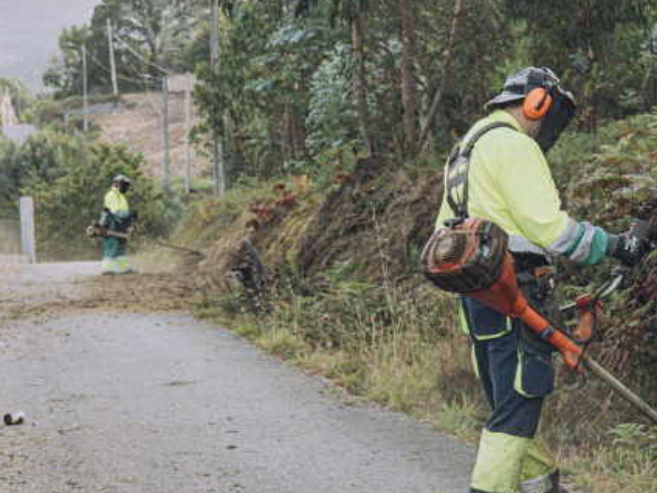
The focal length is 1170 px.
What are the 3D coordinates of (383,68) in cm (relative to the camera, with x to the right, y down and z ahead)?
(78, -253, 1655)

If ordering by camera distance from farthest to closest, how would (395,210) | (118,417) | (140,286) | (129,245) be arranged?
(129,245) → (140,286) → (395,210) → (118,417)

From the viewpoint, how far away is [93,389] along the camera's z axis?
10.1 m

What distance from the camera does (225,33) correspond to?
25154 millimetres

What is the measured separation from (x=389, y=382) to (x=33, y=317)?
8224 millimetres

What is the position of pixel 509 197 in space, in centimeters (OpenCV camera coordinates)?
(76, -21, 491)

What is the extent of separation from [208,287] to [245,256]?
0.73 meters

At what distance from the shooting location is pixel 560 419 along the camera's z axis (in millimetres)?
7224

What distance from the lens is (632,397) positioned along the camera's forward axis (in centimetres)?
504

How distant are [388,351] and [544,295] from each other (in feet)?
15.9

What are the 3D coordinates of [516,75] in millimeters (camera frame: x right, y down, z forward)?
(844, -767, 5202)

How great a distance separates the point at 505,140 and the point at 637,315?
2.59m

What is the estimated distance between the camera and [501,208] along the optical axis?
5.00 m

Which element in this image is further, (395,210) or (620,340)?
(395,210)

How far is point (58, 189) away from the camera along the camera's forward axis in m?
43.5

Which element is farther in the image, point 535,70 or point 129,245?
point 129,245

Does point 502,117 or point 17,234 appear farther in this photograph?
point 17,234

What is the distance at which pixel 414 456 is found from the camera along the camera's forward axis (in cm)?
715

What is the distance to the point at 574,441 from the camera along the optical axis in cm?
700

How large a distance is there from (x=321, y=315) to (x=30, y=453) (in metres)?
5.02

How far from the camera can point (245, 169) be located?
30.9 metres

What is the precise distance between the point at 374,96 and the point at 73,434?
33.5 ft

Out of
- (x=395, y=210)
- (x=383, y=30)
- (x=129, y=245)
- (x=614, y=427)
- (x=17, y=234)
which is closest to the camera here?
(x=614, y=427)
